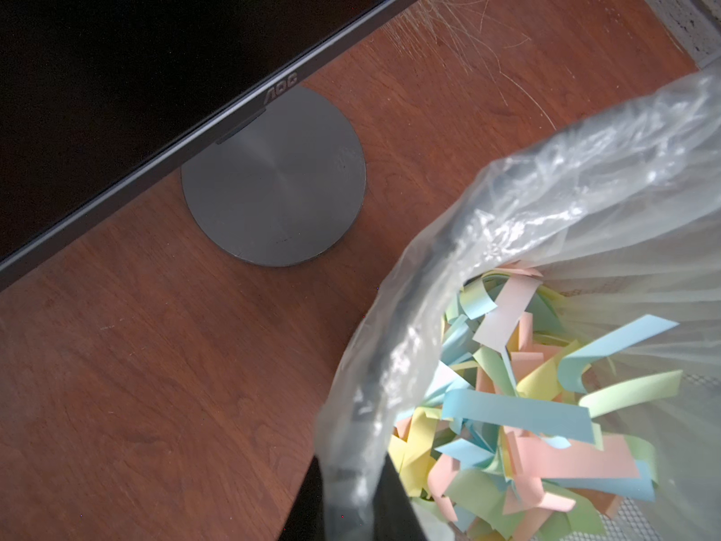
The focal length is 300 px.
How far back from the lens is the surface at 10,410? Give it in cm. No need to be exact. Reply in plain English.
It's roughly 27 cm from the lens.
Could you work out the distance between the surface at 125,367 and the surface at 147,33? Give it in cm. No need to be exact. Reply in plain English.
About 28 cm apart.
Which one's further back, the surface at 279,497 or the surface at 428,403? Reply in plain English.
The farther one is the surface at 279,497.
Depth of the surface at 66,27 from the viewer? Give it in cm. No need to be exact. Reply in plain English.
Roughly 11 cm from the viewpoint.
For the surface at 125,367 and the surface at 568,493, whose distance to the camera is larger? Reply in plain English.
The surface at 125,367, it's more distant.
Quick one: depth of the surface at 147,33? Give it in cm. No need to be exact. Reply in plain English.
I'd say 12 cm.
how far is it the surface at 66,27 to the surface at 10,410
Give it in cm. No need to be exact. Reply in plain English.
Close to 34 cm.
